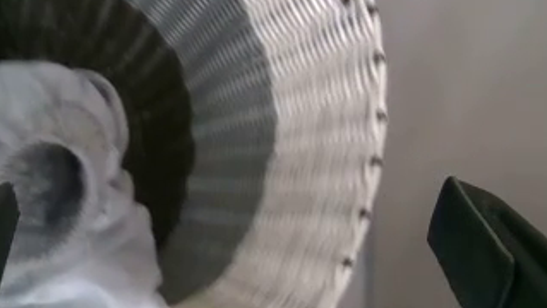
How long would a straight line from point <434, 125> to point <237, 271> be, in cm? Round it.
62 centimetres
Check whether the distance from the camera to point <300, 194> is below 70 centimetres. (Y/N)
Y
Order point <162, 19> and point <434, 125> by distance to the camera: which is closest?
point <162, 19>
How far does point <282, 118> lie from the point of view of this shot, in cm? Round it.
56 centimetres
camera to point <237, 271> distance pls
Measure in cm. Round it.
51 centimetres
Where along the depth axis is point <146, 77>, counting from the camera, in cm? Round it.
72 centimetres
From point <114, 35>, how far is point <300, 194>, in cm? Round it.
35 centimetres
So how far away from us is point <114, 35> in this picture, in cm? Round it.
70 centimetres
